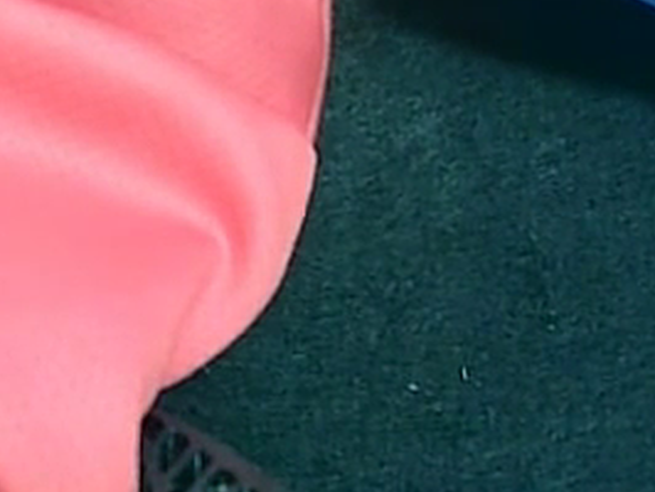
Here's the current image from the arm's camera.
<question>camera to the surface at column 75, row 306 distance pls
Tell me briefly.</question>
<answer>12.5 cm, roughly.</answer>
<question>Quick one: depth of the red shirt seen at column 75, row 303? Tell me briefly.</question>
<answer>12.5 cm from the camera.</answer>
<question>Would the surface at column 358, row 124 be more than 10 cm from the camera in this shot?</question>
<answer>yes</answer>
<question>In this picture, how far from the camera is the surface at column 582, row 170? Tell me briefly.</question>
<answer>Close to 20.0 cm.</answer>
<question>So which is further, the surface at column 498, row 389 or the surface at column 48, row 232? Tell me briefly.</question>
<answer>The surface at column 498, row 389, by depth.</answer>
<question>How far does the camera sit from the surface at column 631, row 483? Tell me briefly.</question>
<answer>21.7 cm, roughly.</answer>
